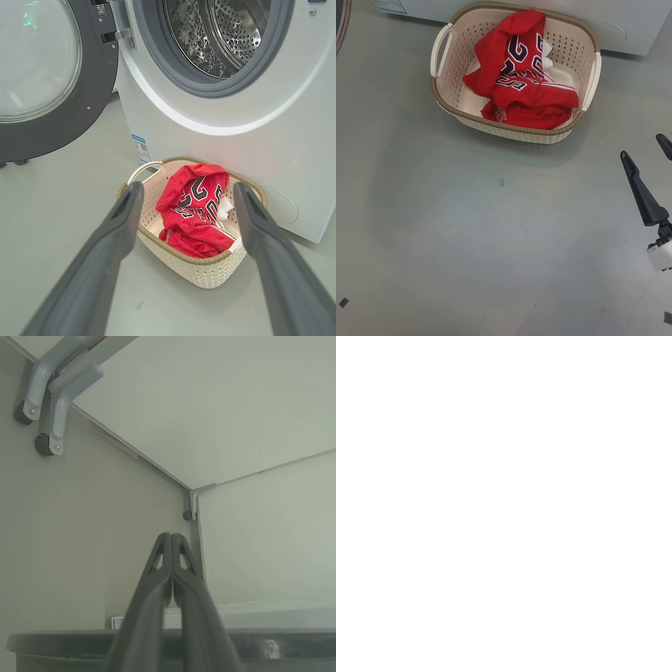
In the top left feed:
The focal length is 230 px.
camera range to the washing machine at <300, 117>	358 mm
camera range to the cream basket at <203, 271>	381 mm
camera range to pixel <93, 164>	927 mm
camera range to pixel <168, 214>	477 mm
